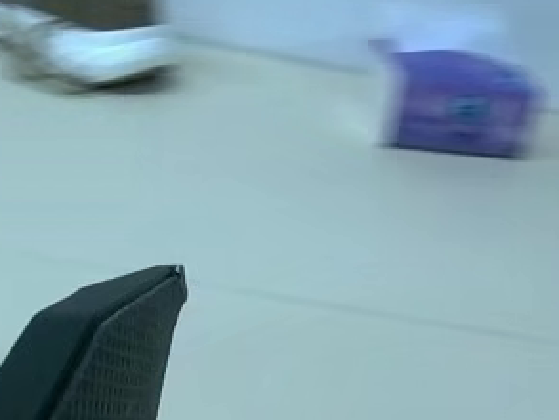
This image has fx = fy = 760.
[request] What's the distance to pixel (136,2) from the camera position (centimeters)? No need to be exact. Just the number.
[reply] 60
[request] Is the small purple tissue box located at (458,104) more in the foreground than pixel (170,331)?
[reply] No.
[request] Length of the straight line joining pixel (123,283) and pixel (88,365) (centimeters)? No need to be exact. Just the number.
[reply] 2
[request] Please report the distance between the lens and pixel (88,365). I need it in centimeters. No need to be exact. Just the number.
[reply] 7
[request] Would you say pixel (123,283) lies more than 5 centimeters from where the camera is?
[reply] Yes.
